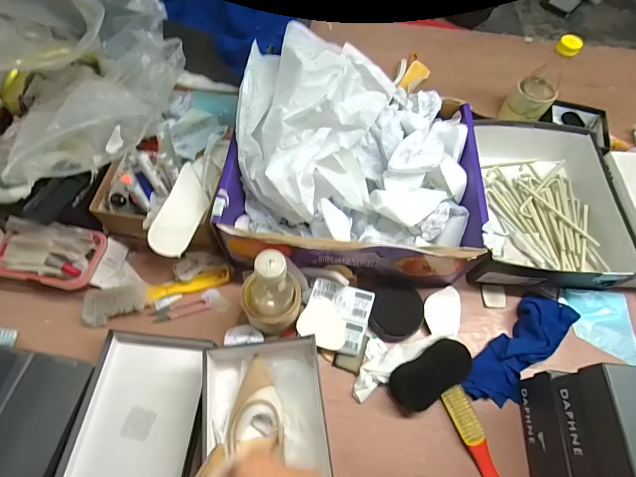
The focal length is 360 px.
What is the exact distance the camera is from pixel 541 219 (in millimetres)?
695

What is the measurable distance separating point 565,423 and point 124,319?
0.644m

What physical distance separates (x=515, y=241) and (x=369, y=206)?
29.6 cm

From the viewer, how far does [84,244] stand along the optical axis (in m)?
0.610

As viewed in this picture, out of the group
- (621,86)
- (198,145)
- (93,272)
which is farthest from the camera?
(621,86)

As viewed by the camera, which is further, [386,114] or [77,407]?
[386,114]

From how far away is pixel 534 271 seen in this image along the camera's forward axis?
655 mm

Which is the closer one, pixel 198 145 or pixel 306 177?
pixel 306 177

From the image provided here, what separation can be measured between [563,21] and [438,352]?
2.382 metres

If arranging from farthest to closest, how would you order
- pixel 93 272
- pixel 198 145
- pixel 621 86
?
pixel 621 86 > pixel 198 145 > pixel 93 272

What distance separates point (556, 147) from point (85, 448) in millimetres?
1017

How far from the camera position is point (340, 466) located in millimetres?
520

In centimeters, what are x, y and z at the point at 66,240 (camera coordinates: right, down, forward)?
(-41.0, 0.3, 59.5)

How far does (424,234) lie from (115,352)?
1.705 feet

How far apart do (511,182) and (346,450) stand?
0.589 meters

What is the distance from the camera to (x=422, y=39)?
939 millimetres

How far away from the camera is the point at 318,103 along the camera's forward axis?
51.1 centimetres

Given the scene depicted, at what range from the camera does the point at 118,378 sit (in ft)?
1.813

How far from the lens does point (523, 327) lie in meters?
0.593

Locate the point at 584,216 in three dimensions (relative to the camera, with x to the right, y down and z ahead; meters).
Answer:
(0.502, -0.041, 0.687)

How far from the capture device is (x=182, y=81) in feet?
2.213

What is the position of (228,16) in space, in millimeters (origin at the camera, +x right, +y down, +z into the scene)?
(-162, -402, 661)

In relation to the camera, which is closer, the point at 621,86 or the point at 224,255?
the point at 224,255
